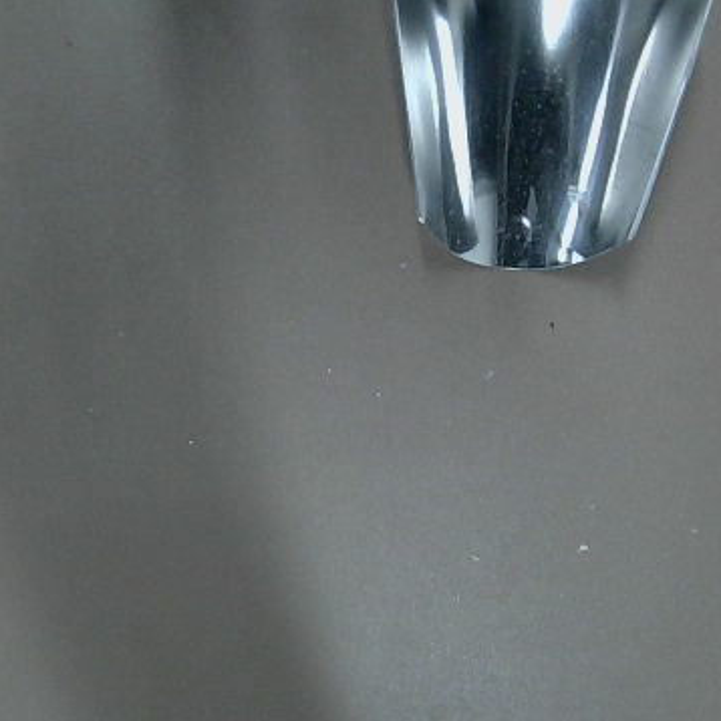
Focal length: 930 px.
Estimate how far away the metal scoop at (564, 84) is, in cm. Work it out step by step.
Physical size ≈ 8.7 cm
Edges: (405, 84), (685, 84)
Size in pixels = 685 - 405 = 280 px
Depth = focal length * physical size / size in pixels = 930 * 8.7 / 280 = 28.9 cm
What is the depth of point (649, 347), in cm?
32.0
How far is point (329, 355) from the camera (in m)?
0.320
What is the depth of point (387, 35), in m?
0.309
